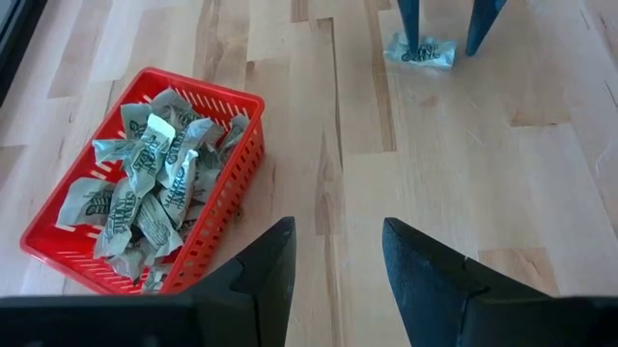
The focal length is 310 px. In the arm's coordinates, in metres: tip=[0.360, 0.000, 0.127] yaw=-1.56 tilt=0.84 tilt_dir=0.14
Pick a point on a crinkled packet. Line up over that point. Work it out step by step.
Crinkled packet: at (87, 205)
Where the gripper would land: (351, 283)
Error right in the image ~ -0.175 m
Error up in the image ~ 0.047 m
Image right, in the arm's axes = (cos(yaw), sin(yaw)) = (cos(-1.56), sin(-1.56)) = (0.011, -1.000)
Image up, in the arm's axes = (-sin(yaw), cos(yaw)) = (1.000, 0.011)
Move = error right * image right + error up * image up = -0.175 * (0.011, -1.000) + 0.047 * (1.000, 0.011) = (0.045, 0.176) m
Target = tip + move = (0.360, 0.000) + (0.045, 0.176) = (0.405, 0.176) m
Distance to move = sqrt(0.045**2 + 0.176**2) = 0.182 m
Lined up before moving (within 0.02 m)? 0.182 >= 0.02, so no
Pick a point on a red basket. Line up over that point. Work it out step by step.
Red basket: at (59, 244)
Where the gripper would land: (351, 283)
Error right in the image ~ -0.195 m
Error up in the image ~ 0.023 m
Image right, in the arm's axes = (cos(yaw), sin(yaw)) = (cos(-1.56), sin(-1.56)) = (0.011, -1.000)
Image up, in the arm's axes = (-sin(yaw), cos(yaw)) = (1.000, 0.011)
Move = error right * image right + error up * image up = -0.195 * (0.011, -1.000) + 0.023 * (1.000, 0.011) = (0.021, 0.195) m
Target = tip + move = (0.360, 0.000) + (0.021, 0.195) = (0.381, 0.195) m
Distance to move = sqrt(0.021**2 + 0.195**2) = 0.196 m
Lined up before moving (within 0.02 m)? 0.196 >= 0.02, so no
